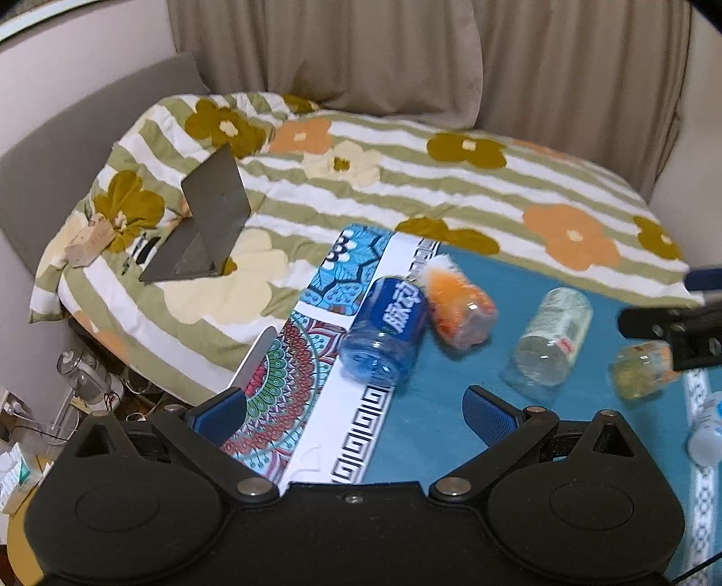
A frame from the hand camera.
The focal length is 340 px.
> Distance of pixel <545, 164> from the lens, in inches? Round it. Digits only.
36
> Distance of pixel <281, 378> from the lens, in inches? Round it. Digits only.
12
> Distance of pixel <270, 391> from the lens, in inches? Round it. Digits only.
12
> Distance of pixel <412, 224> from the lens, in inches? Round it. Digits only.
30
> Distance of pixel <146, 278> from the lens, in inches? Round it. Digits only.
26
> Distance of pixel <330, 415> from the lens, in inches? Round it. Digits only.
12
